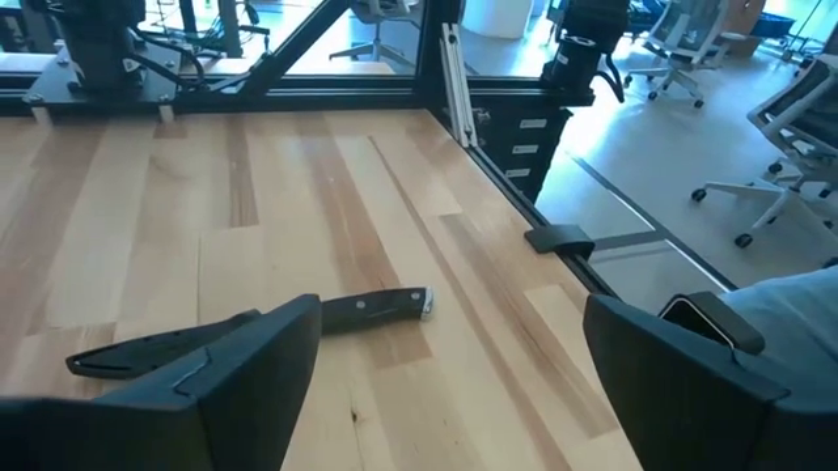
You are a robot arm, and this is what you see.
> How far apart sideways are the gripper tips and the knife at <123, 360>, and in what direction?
Left by 16.5cm
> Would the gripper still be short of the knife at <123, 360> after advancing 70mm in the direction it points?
Yes
